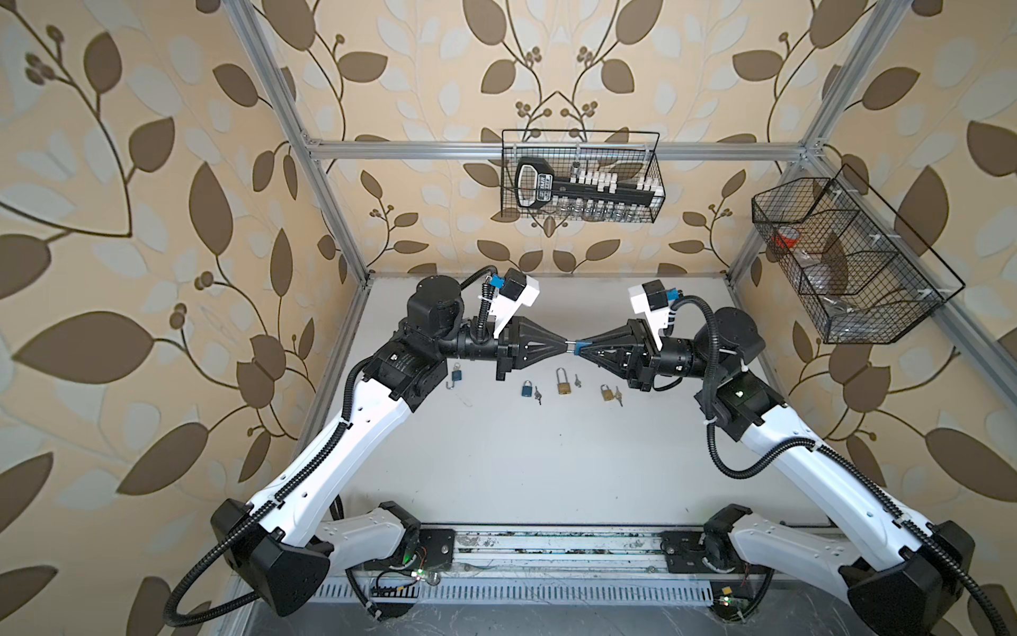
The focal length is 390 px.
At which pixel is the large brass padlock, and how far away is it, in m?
(564, 387), 0.975 m
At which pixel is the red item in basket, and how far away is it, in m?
(787, 236), 0.895 m
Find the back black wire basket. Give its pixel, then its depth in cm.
(571, 176), 83.3 cm
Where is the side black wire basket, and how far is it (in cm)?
(837, 246), 81.8 cm
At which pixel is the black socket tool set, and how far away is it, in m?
(586, 193), 0.847 m
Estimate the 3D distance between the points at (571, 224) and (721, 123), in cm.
42.9
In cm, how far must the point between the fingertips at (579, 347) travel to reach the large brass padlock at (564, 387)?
42.2
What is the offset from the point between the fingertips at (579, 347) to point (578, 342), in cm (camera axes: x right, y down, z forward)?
-0.1, -0.8, -0.4
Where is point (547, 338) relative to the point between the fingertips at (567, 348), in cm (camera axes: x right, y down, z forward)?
-3.1, -1.5, -1.8
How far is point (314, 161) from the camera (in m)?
0.96
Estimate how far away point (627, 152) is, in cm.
92.4
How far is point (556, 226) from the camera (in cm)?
112.4
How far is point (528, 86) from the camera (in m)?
0.84
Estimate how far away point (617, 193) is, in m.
0.84
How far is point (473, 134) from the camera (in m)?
0.93
